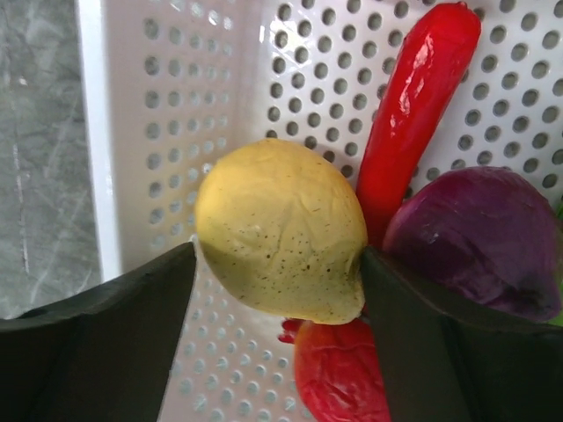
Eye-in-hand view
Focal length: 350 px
Prompt: Determine the physical width of the yellow lemon-like fruit.
Response: Approx. 68mm

Prompt: Let me know the depth of the basket.
Response: Approx. 143mm

Prompt: Estimate how far from the lens the yellow lemon-like fruit is.
Response: Approx. 126mm

